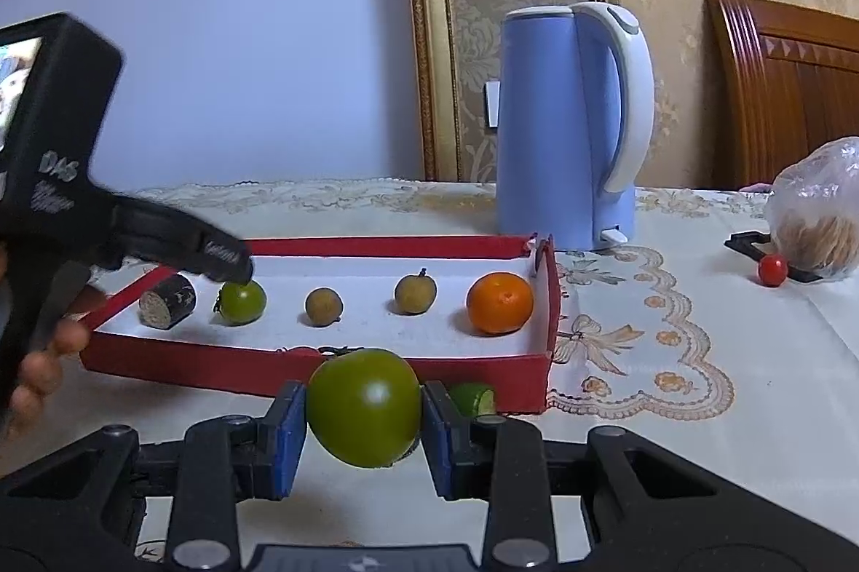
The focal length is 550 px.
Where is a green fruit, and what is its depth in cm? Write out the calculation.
Location: (242, 301)
Opposite edges: (214, 306), (267, 301)
Size in pixels = √((267 − 214)² + (306 − 301)²) = 53 px
True size ≈ 4.1 cm
Distance = focal length × true size ÷ size in pixels = 550 × 4.1 ÷ 53 = 42.5 cm
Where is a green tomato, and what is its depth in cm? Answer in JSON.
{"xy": [365, 409], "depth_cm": 12.5}
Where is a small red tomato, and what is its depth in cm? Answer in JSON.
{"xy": [772, 271], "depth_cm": 36.3}
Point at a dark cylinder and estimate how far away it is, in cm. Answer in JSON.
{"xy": [169, 301], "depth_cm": 40.2}
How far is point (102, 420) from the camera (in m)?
0.296
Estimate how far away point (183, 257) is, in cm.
21.0
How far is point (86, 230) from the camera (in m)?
0.177
